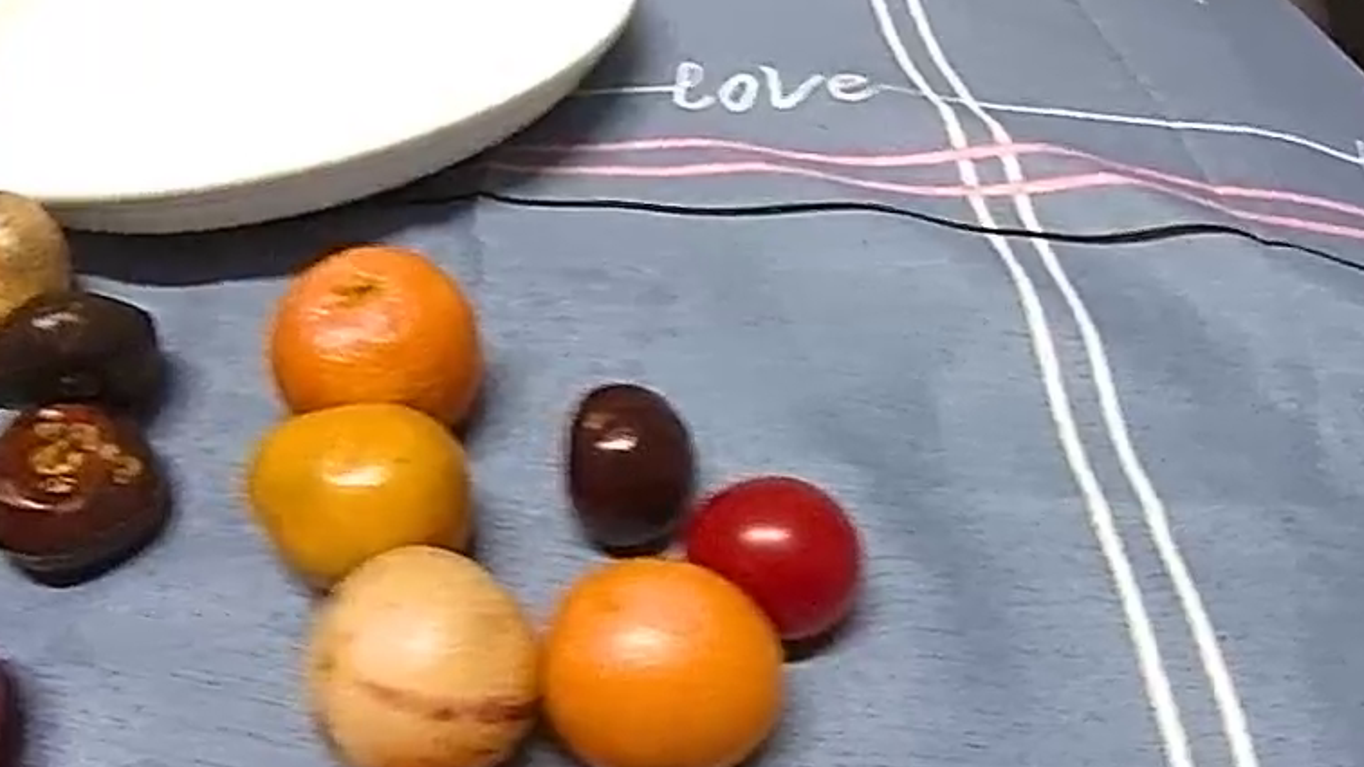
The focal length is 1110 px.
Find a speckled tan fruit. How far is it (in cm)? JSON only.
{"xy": [423, 654], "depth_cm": 16.7}
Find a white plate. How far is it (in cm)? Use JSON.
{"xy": [271, 51], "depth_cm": 37.0}
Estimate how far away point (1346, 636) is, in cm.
19.9
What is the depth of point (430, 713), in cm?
16.5
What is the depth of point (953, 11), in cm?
38.4
